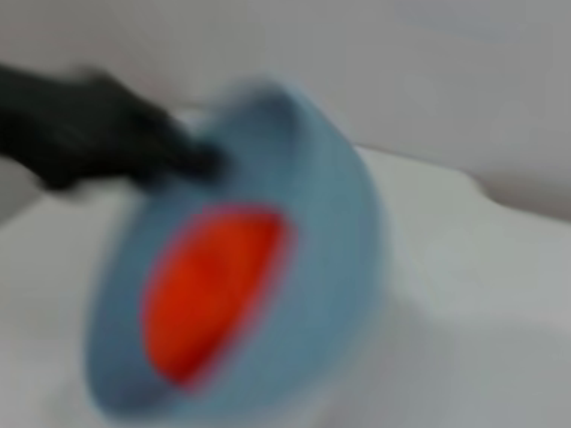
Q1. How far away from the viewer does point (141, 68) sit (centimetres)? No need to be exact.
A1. 91 cm

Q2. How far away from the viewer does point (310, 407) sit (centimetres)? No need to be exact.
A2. 51 cm

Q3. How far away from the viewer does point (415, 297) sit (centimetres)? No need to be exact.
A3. 56 cm

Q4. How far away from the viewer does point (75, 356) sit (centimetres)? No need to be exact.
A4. 64 cm

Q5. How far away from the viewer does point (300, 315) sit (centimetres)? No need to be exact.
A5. 37 cm

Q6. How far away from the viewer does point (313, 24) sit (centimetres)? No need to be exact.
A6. 68 cm

